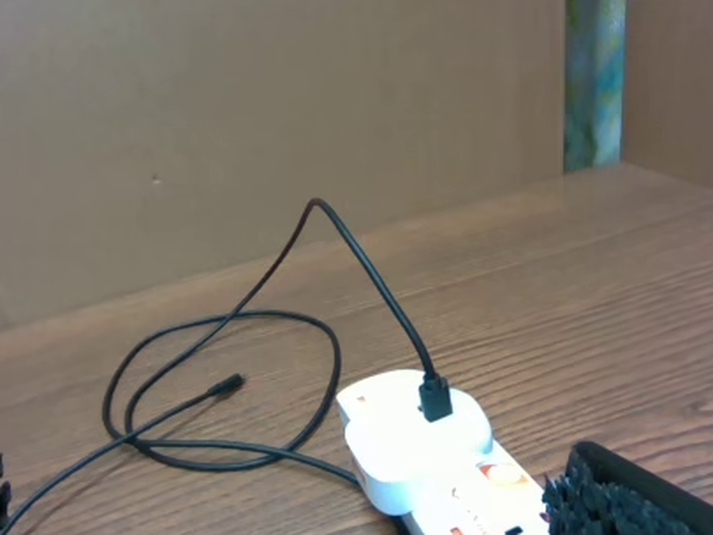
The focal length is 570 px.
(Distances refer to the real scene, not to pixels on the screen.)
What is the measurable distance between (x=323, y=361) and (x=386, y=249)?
19.5 centimetres

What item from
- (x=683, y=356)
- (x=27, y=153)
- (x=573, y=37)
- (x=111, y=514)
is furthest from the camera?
(x=573, y=37)

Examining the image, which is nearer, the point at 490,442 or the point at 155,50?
the point at 490,442

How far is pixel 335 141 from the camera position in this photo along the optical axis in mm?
611

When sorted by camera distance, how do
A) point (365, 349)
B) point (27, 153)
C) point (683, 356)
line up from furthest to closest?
point (27, 153), point (365, 349), point (683, 356)

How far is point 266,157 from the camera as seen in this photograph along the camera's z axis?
23.37 inches

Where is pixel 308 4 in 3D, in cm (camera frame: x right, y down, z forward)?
(-4.7, -25.7, 55.0)

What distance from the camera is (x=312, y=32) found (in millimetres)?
561

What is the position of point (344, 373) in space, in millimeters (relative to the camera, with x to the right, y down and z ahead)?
(-10, 78, 423)

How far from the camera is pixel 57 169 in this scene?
53.3 cm

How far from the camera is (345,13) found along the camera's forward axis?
0.56m

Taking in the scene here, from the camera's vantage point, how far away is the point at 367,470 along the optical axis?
0.898 feet

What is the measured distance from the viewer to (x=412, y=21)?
588 mm

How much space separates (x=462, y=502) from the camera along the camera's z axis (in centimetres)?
27.6

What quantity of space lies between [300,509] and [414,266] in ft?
0.94

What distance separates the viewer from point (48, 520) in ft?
1.08

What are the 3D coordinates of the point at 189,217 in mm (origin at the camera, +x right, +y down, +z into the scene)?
(-178, -54, 591)

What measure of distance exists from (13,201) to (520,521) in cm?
52.3

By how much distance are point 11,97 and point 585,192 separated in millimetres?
594

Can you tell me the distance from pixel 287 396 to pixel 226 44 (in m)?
0.34

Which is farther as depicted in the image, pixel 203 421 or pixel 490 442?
pixel 203 421

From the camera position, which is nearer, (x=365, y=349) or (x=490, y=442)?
(x=490, y=442)

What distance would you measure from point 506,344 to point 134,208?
0.38m
